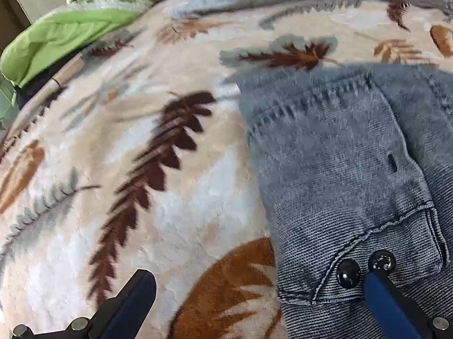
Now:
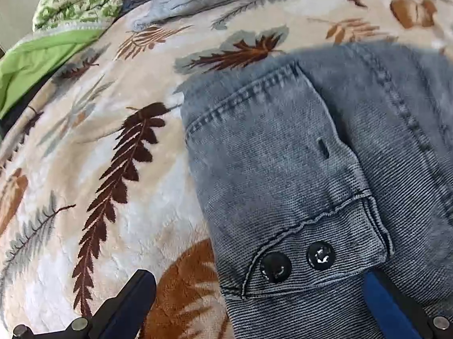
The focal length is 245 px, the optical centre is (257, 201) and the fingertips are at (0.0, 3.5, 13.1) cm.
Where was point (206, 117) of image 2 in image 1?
[276, 111]
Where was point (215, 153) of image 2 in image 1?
[287, 151]
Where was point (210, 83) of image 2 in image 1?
[274, 79]
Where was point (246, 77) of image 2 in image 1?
[318, 78]
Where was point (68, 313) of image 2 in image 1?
[79, 303]
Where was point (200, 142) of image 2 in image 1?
[270, 137]
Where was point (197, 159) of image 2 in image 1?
[266, 154]
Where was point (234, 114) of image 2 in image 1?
[307, 113]
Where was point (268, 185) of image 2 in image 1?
[340, 191]
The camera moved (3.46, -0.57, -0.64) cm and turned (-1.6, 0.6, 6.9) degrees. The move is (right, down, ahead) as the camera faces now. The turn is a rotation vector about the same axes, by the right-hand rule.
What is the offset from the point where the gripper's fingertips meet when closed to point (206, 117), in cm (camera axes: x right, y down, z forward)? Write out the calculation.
In image 1: (276, 111)
Lens distortion: small
With the camera's turn undone = (276, 111) rotated by (1.6, -0.6, -6.9) degrees = (262, 102)
Disparity in x = 262 - 206 = 56 px
Pixels from centre = 262 - 257 = 5 px
Depth = (focal length × move right - pixels from centre × move ahead) / disparity = (245 × 3.46 - 5 × (-0.64)) / 56 = (847.7 - (-3.2)) / 56 = 850.9 / 56 = 15.2 cm
Right of the camera ≈ -3.4 cm
Down from the camera ≈ -5.5 cm
From the fingertips = (right, down, depth) - fingertips = (-3.4, -5.5, 15.2) - (0.0, 3.5, 13.1) = (-3.4, -9.0, 2.1) cm
If I closed now, would that point be between the fingertips? no
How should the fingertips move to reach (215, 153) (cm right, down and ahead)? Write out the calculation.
In image 1: (287, 151)
Lens distortion: small
With the camera's turn undone = (287, 151) rotated by (1.6, -0.6, -6.9) degrees = (278, 141)
Disparity in x = 278 - 215 = 63 px
Pixels from centre = 278 - 257 = 21 px
Depth = (focal length × move right - pixels from centre × move ahead) / disparity = (245 × 3.46 - 21 × (-0.64)) / 63 = (847.7 - (-13.44)) / 63 = 861.14 / 63 = 13.7 cm
Right of the camera = (x - centre x) × depth / focal length = (215 - 257) × 13.7 / 245 = -2.3 cm
Down from the camera = (y - centre y) × depth / focal length = (153 - 201) × 13.7 / 245 = -2.7 cm
From the fingertips = (right, down, depth) - fingertips = (-2.3, -2.7, 13.7) - (0.0, 3.5, 13.1) = (-2.3, -6.2, 0.6) cm
If I closed now, would that point be between the fingertips? no
